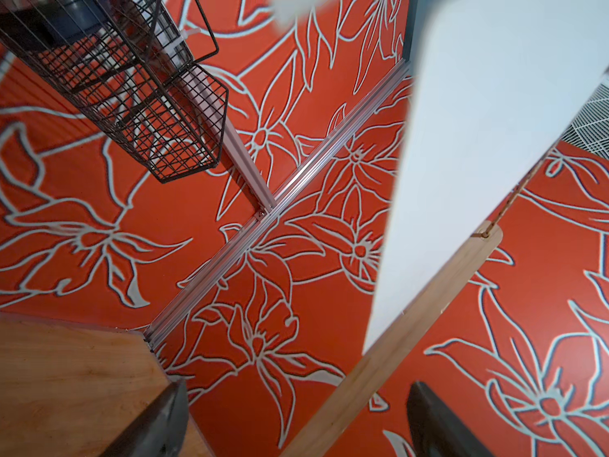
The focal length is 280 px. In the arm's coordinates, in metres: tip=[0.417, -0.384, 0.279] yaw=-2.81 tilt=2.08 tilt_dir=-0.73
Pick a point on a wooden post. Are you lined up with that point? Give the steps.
Wooden post: at (390, 350)
Where the gripper would land if lowered straight down: below the picture
Error right in the picture: about 0.070 m
Error up in the picture: about 0.174 m
Picture right, in the arm's axes = (cos(yaw), sin(yaw)) = (cos(-2.81), sin(-2.81)) = (-0.946, -0.326)
Picture up, in the arm's axes = (-sin(yaw), cos(yaw)) = (0.326, -0.946)
Move = error right * picture right + error up * picture up = 0.070 * (-0.946, -0.326) + 0.174 * (0.326, -0.946) = (-0.009, -0.187) m
New position = tip + move = (0.417, -0.384) + (-0.009, -0.187) = (0.408, -0.571) m
Distance to move = sqrt((-0.009)^2 + (-0.187)^2) = 0.187 m
Lined up (within 0.02 m)? 0.187 >= 0.02, so no
